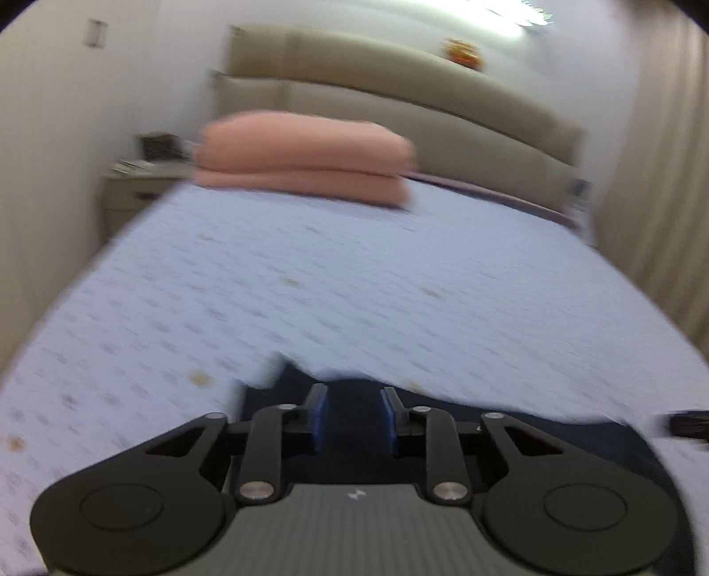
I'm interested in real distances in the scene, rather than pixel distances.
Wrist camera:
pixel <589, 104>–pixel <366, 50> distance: 57.8 inches
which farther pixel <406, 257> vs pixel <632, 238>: Pixel <632, 238>
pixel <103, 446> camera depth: 7.9 inches
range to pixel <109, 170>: 43.8 inches
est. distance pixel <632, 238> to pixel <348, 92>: 71.6 inches
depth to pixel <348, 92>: 46.3 inches
